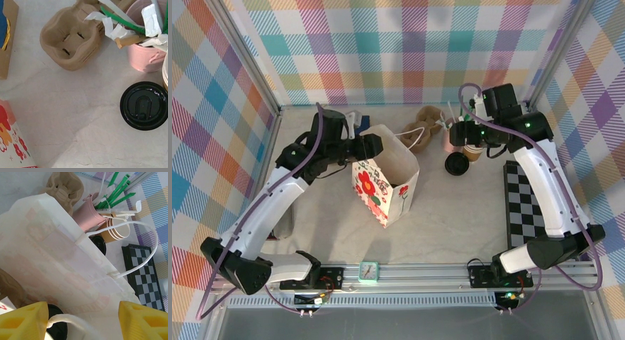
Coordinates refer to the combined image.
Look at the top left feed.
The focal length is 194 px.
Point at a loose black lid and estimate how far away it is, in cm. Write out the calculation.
Location: (145, 106)
Endpoints: (145, 81), (145, 130)
Size in pixels = 130 − 81 = 49 px
Physical size ≈ 9.0 cm
Depth = focal length × physical size ÷ size in pixels = 194 × 9.0 ÷ 49 = 35.6 cm
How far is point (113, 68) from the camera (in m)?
0.426
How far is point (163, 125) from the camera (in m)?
0.381
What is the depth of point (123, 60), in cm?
42.3
